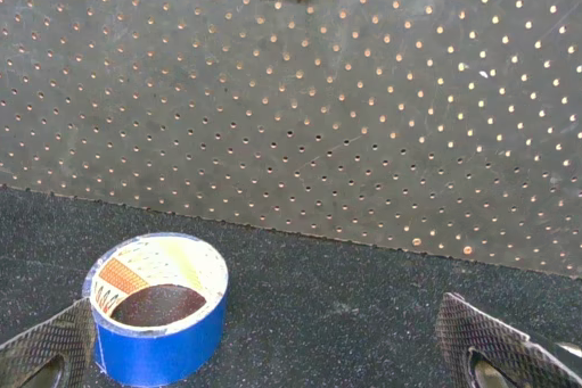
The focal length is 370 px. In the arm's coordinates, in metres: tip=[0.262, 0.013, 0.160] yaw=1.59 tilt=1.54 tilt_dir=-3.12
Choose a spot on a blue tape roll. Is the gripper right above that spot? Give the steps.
Blue tape roll: pixel (157, 308)
Going straight down, the gripper lands: below the image
Offset right in the image ≈ -0.066 m
Offset up in the image ≈ 0.123 m
Image right, in the arm's axes = (cos(yaw), sin(yaw)) = (cos(1.59), sin(1.59)) = (-0.019, 1.000)
Image up, in the arm's axes = (-sin(yaw), cos(yaw)) = (-1.000, -0.019)
Move = offset right × image right + offset up × image up = -0.066 × (-0.019, 1.000) + 0.123 × (-1.000, -0.019) = (-0.122, -0.068) m
New position = tip + move = (0.262, 0.013) + (-0.122, -0.068) = (0.140, -0.055) m
Distance to move = √((-0.122)² + (-0.068)²) = 0.140 m
Lined up (within 0.02 m)? 0.140 ≥ 0.02, so no
